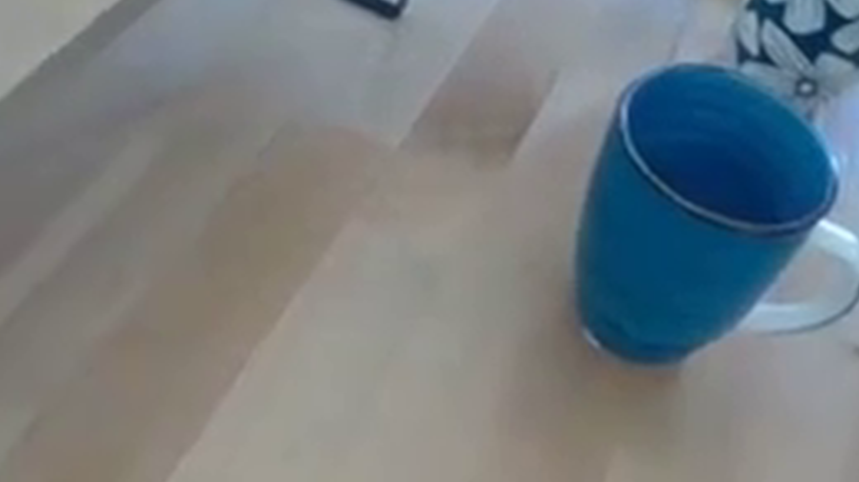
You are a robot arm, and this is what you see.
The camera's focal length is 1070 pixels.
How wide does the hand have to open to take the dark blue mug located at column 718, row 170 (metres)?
About 0.102 metres, judging by the image.
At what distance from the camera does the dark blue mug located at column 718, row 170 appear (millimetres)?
Maybe 446 millimetres.
